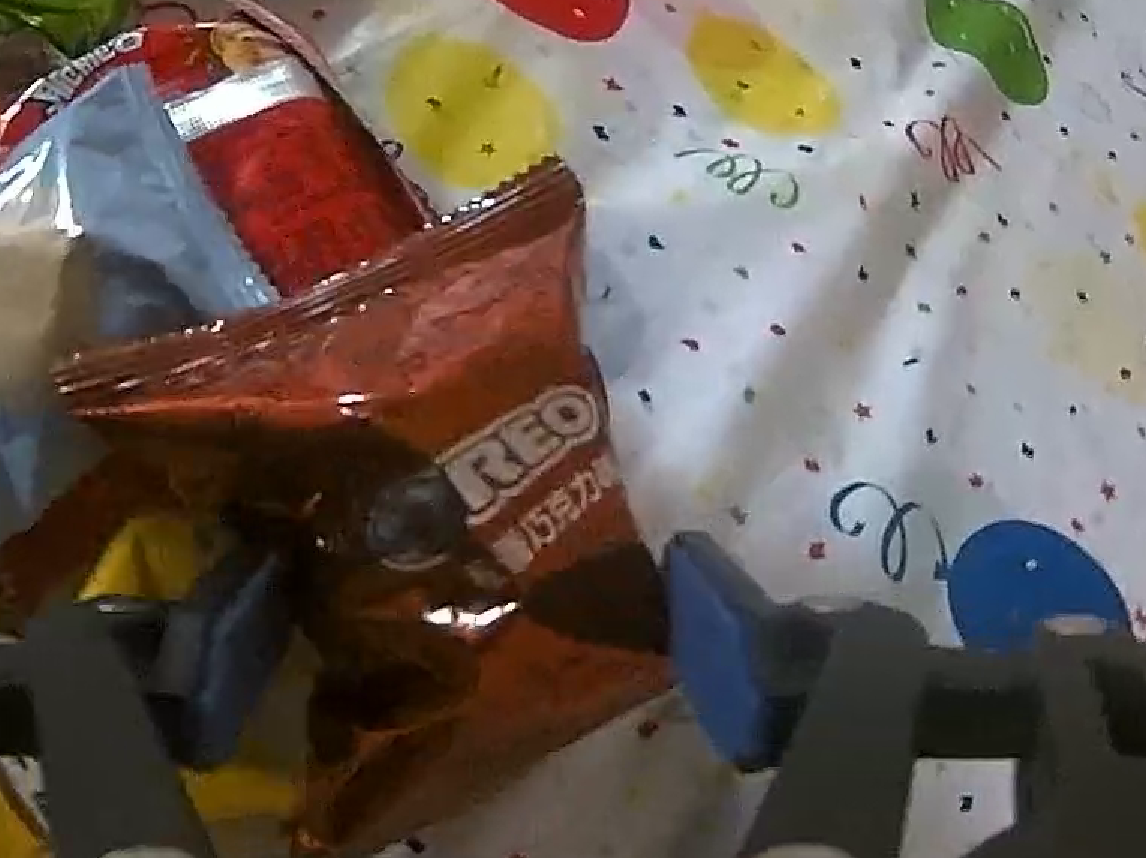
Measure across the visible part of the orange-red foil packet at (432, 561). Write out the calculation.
Actual size ≈ 6.7 cm
Opposite edges: (318, 287), (519, 771)
Size in the image = √((519 − 318)² + (771 − 287)²) = 524 px
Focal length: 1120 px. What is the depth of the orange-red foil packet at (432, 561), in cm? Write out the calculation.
Depth = focal length × actual size ÷ size in the image = 1120 × 6.7 ÷ 524 = 14.3 cm
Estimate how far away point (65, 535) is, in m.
0.169
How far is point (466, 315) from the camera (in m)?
0.140
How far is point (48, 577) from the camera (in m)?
0.168
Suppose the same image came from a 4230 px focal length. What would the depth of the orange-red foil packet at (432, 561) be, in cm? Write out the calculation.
Depth = focal length × actual size ÷ size in the image = 4230 × 6.7 ÷ 524 = 54.1 cm
